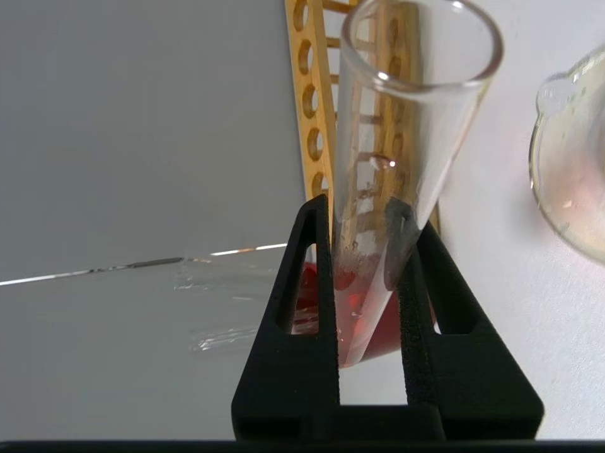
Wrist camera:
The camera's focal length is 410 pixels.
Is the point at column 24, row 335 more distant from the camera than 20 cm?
yes
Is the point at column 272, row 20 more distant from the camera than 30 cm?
yes
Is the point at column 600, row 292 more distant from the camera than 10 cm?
yes
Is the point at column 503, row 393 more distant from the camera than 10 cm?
no
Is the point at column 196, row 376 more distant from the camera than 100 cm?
no
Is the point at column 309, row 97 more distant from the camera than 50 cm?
no
